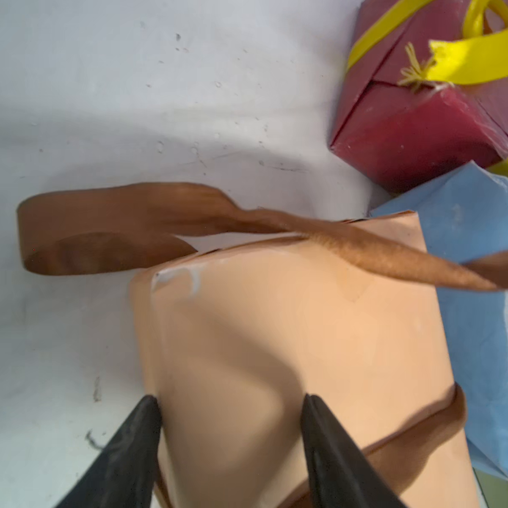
- The gripper tips — how far from the peach box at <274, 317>?
- ~3.3 centimetres
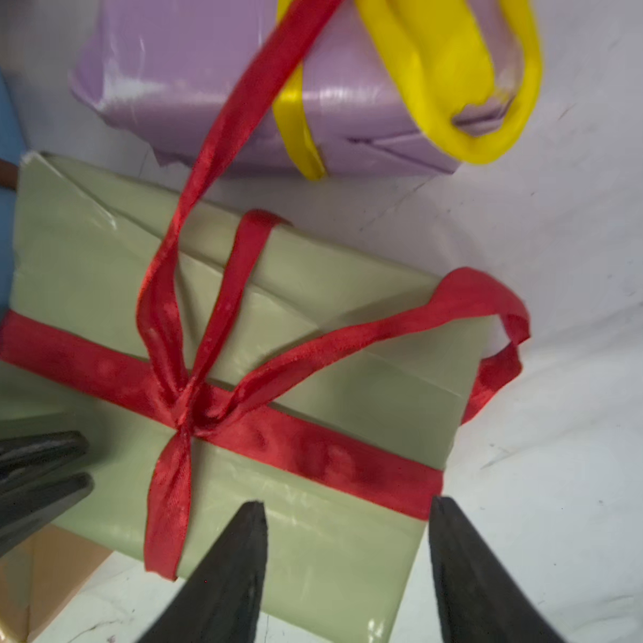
- The gripper tips — how far from the olive box at <86, 267>?
- ~11.8 centimetres
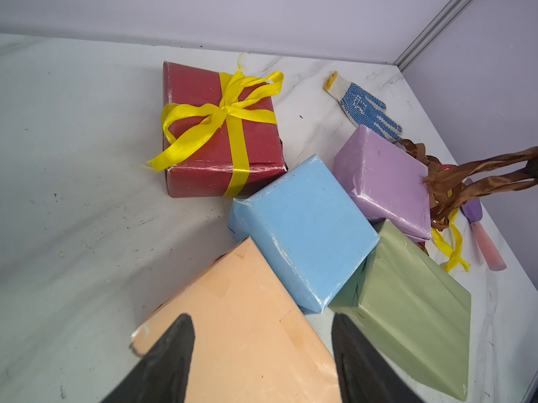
- The gripper tips — how far from the yellow ribbon bow at <218, 119>?
- ~20.8 centimetres
